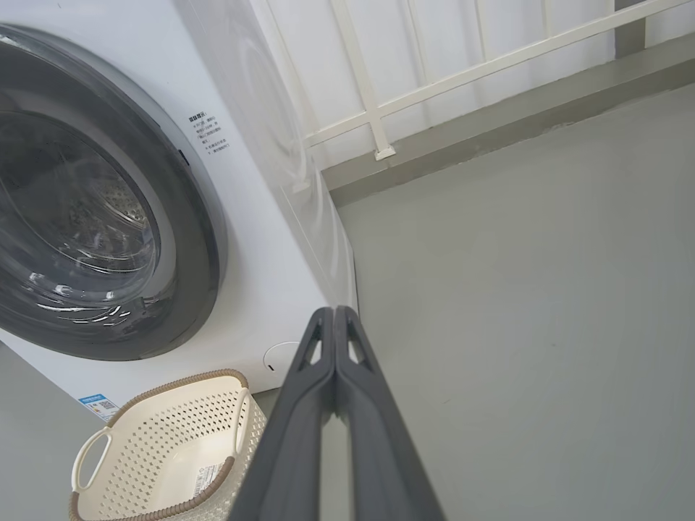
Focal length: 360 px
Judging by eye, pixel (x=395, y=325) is 65.7 centimeters from the camera.
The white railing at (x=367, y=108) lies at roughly 98.4 centimeters from the camera.
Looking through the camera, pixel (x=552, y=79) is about 103.9 centimeters away.
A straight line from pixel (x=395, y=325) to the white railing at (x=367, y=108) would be 63.3 centimeters long.
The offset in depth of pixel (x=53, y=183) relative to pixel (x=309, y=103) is -55.7 centimeters.
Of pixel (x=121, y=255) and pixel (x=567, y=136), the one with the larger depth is pixel (x=567, y=136).
